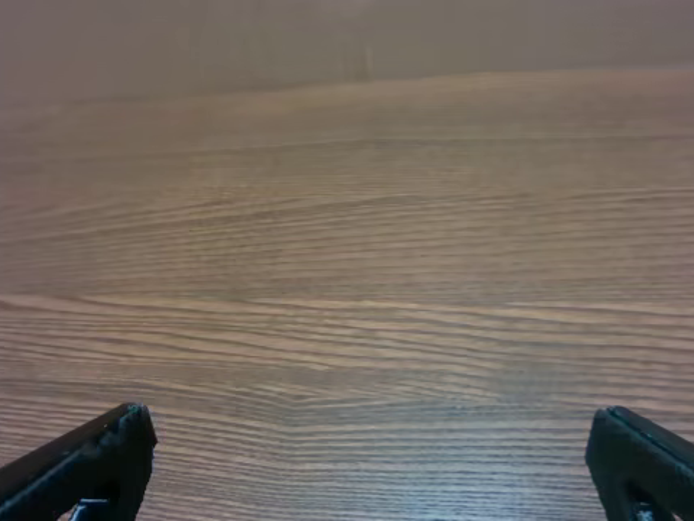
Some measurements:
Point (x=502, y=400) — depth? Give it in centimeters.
25 cm
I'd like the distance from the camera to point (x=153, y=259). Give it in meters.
0.39 m
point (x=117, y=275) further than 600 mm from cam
no
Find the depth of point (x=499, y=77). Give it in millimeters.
551 mm
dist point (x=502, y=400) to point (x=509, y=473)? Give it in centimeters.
4 cm
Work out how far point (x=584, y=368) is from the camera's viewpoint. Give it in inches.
10 in
